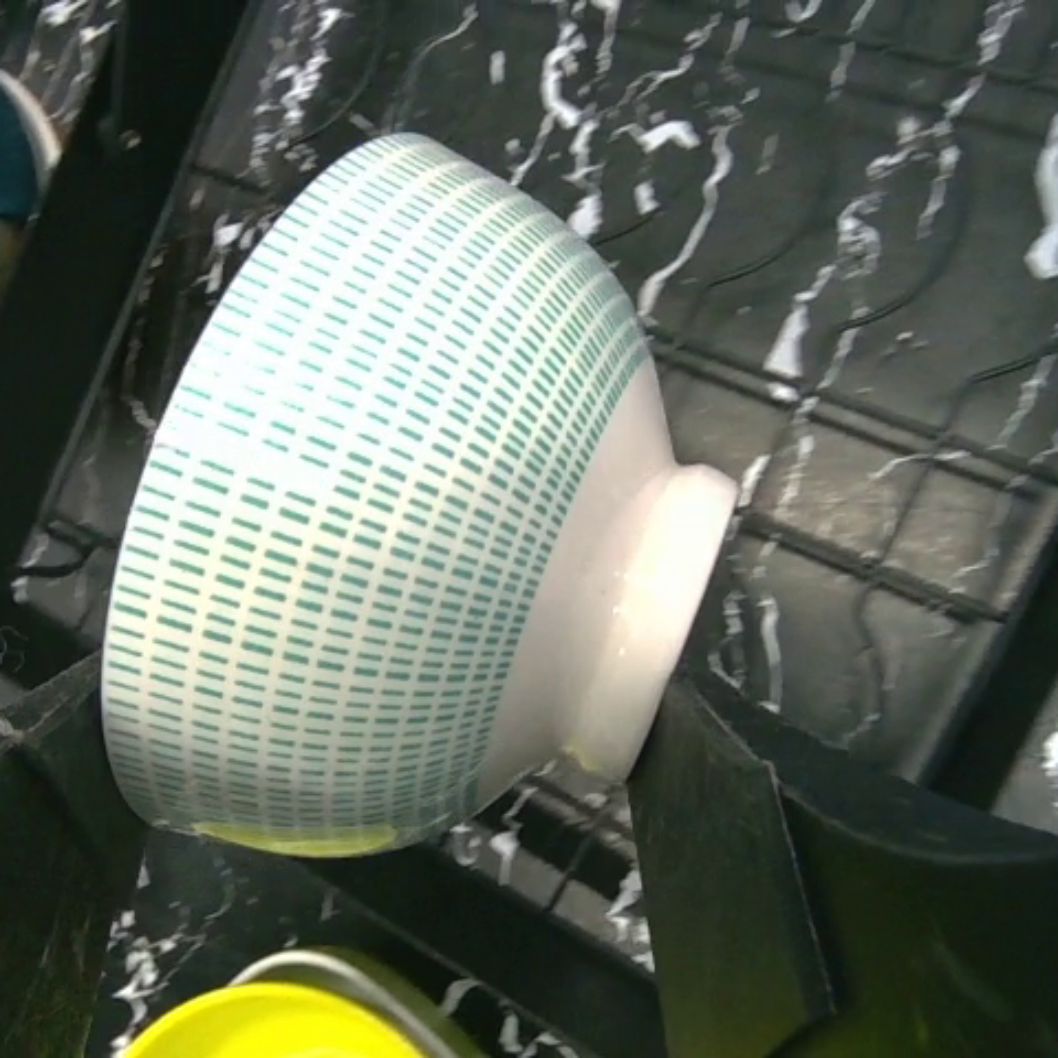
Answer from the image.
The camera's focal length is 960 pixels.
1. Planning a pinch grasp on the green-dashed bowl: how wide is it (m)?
Around 0.067 m, I'd say.
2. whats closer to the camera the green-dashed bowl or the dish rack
the green-dashed bowl
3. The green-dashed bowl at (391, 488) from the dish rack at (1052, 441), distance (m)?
Somewhere around 0.224 m.
